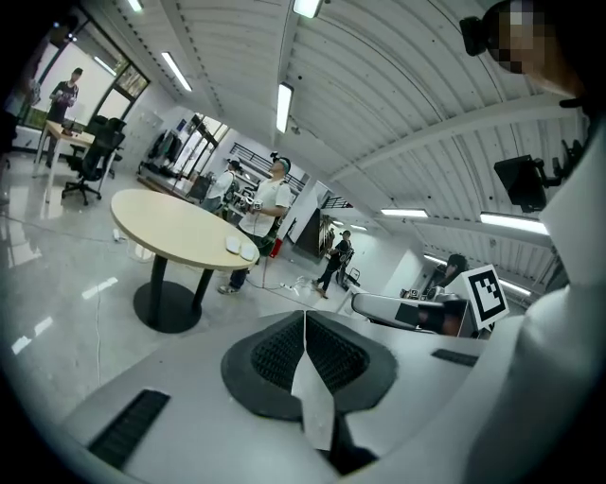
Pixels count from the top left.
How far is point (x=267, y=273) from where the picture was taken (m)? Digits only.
2.66
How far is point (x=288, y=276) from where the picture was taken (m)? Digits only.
3.13
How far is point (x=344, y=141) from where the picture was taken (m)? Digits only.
2.37
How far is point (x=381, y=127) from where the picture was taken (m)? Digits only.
1.58
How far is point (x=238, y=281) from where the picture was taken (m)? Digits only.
1.54
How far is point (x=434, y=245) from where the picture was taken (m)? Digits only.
3.79
